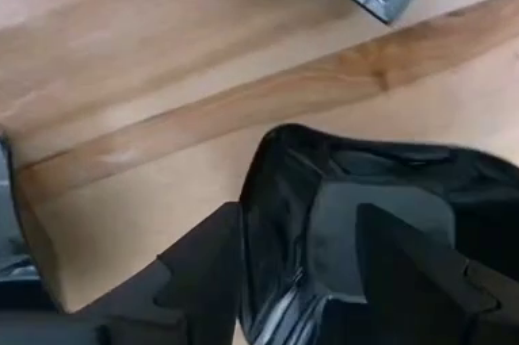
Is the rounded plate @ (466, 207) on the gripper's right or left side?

right

